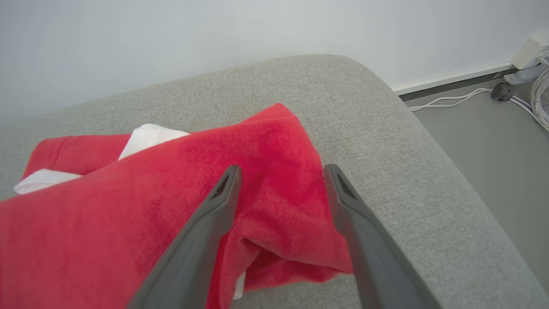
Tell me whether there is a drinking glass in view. No, there isn't one.
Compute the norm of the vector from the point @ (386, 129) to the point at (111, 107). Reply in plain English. Measured in 3D, the distance from the point @ (386, 129) to the point at (111, 107) is 10.3 inches.
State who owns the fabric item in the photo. I can't tell who owns it from the photo.
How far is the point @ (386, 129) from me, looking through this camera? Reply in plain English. The range from the camera to the point @ (386, 129) is 7.7 inches.
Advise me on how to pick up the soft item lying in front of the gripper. Pinch a raised fold gently between the fingers and lift slowly so it doesn't snag.
